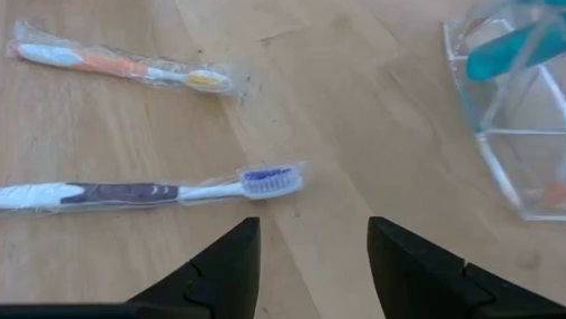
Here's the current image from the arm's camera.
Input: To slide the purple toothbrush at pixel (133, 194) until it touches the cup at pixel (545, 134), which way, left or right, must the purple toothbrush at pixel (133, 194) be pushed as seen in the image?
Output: Right
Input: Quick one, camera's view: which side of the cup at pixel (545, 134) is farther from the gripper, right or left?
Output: Right
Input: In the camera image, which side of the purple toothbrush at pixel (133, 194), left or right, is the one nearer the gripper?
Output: Right
